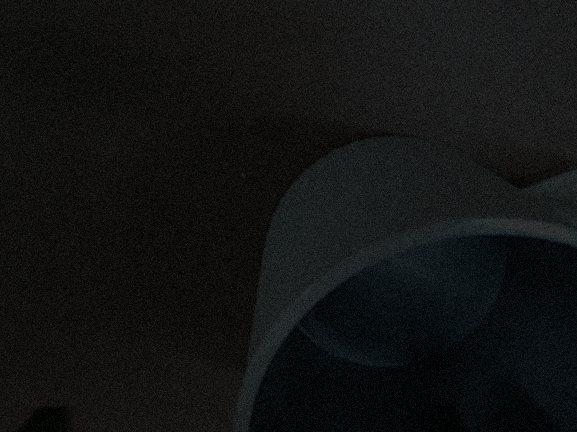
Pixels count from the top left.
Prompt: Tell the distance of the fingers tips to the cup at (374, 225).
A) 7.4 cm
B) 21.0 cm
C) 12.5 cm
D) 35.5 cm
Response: A) 7.4 cm

